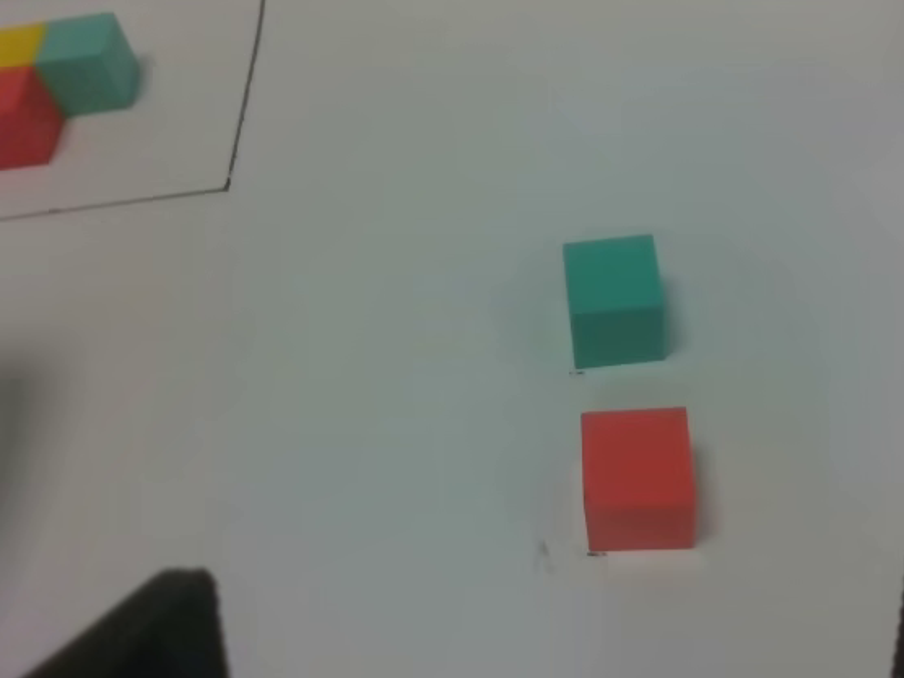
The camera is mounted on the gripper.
How far in the gripper's pointing direction does the teal cube located at (617, 299) lie beyond the fingertips (centimetres)? Round it.
=> Estimated 27 cm.
Lateral offset direction of the teal cube located at (617, 299) relative to the TCP: left or right?
=> Right.
